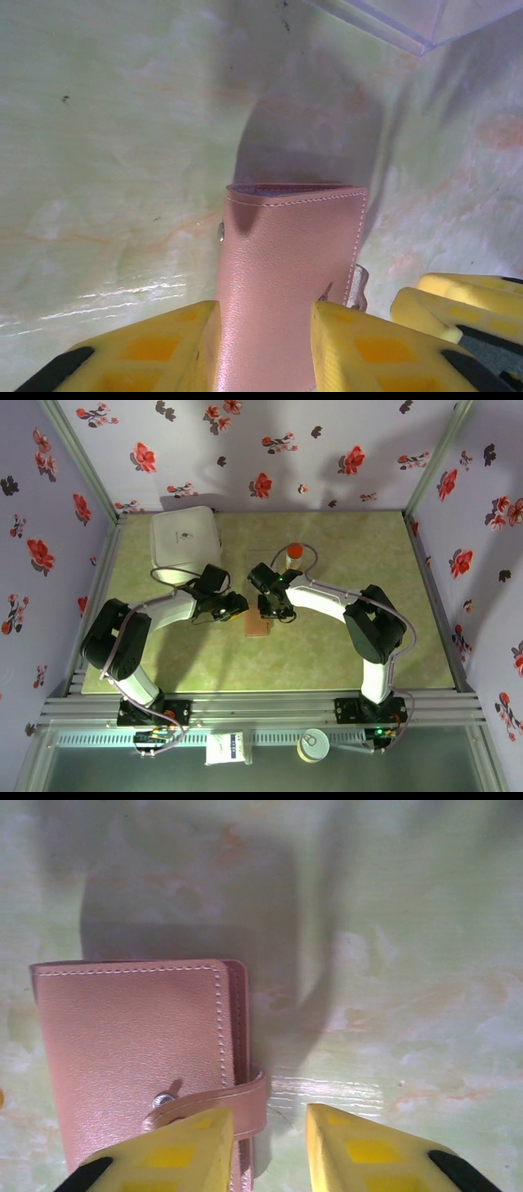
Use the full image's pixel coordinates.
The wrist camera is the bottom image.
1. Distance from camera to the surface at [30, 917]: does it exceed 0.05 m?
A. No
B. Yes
B
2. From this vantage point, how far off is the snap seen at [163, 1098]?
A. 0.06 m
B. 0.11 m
B
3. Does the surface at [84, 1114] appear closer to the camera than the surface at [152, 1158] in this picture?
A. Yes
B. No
B
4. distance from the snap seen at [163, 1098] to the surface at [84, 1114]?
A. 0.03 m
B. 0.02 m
A
